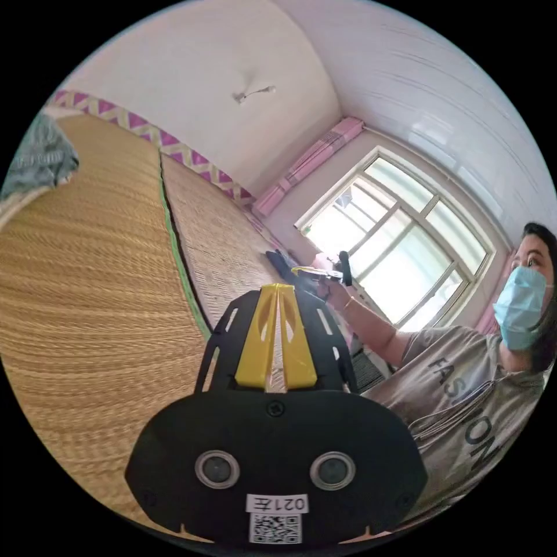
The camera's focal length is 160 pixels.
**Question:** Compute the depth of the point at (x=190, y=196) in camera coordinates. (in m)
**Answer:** Approximately 1.074 metres.

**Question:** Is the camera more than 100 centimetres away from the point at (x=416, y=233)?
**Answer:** Yes.

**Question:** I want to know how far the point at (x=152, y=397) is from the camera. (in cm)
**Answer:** Approximately 18.0 centimetres.

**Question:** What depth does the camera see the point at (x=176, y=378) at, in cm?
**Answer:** Approximately 24.1 centimetres.

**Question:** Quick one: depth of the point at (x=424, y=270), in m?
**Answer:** Approximately 2.177 metres.

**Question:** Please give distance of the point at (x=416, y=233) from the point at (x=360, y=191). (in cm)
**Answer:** Approximately 139.0 centimetres.

